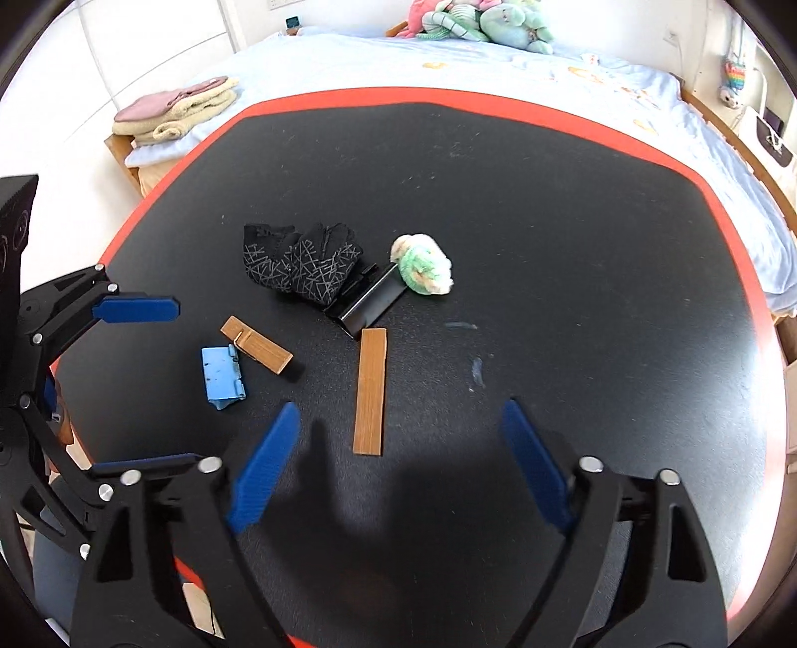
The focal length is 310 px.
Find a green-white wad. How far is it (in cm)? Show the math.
Pixel: (422, 265)
Endpoints: (400, 236), (444, 294)
Size in the image = sqrt((444 - 400)**2 + (294 - 236)**2) = 73 px
True size ~ 3.7 cm
Depth = focal length * true size / size in the image = 310 * 3.7 / 73 = 15.7 cm
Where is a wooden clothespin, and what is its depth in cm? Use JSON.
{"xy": [256, 344], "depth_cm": 14.3}
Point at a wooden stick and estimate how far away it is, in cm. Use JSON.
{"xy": [370, 391], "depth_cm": 13.4}
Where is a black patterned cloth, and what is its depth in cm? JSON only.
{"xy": [298, 262], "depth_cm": 14.6}
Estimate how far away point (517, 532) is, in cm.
10.1
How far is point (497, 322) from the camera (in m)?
0.15
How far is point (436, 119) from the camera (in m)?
0.26
